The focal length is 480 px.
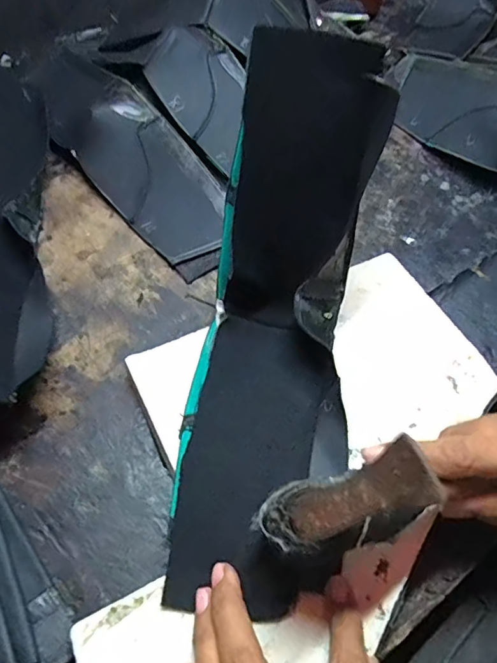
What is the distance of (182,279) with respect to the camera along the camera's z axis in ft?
1.280

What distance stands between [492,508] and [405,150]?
365 mm

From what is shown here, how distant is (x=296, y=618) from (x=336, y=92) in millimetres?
280

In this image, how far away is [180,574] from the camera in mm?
251

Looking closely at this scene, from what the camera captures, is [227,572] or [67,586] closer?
[227,572]

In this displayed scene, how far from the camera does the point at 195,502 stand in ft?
0.873

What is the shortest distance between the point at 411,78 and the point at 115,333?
1.331ft

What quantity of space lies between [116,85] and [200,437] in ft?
1.136

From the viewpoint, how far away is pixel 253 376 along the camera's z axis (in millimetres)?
305

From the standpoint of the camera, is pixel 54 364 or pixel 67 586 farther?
pixel 54 364

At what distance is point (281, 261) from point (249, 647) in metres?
0.209

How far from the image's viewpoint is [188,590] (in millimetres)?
249

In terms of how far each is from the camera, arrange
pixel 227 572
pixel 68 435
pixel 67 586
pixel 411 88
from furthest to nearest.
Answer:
pixel 411 88 → pixel 68 435 → pixel 67 586 → pixel 227 572

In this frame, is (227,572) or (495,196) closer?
(227,572)

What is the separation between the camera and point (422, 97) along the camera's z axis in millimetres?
489

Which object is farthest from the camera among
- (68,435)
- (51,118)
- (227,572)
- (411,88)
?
(411,88)

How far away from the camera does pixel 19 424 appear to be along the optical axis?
322 millimetres

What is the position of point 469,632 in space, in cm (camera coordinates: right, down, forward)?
(13.1, 17.8, 28.2)

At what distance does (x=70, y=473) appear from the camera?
1.005 ft

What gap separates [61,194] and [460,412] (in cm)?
38.1

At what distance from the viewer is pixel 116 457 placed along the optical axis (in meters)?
0.313

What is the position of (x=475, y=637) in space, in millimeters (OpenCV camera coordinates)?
(132, 178, 278)

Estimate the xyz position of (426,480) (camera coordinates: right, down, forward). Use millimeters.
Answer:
(64, 53, 170)
